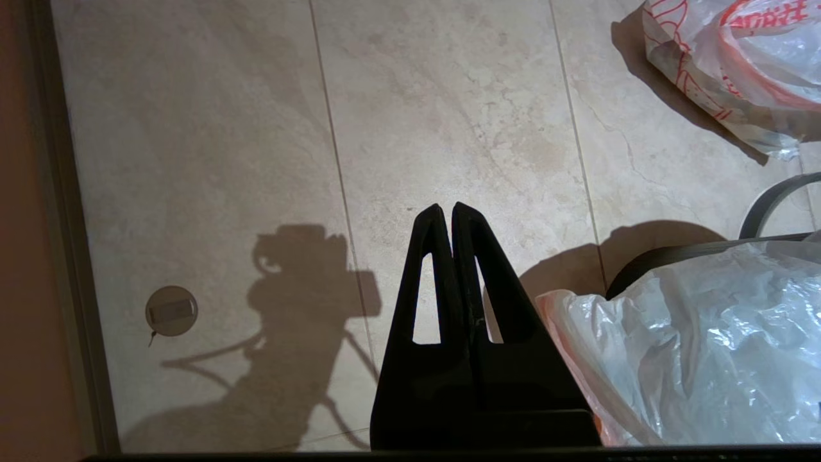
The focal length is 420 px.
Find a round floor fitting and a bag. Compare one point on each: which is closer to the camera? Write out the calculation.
Round floor fitting: at (170, 310), depth ~ 49.5 cm
Bag: at (706, 347), depth ~ 25.3 cm
Depths: 25.3 < 49.5
Answer: bag
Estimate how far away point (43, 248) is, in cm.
43.7
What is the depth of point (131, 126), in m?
0.505
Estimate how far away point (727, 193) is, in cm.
53.5
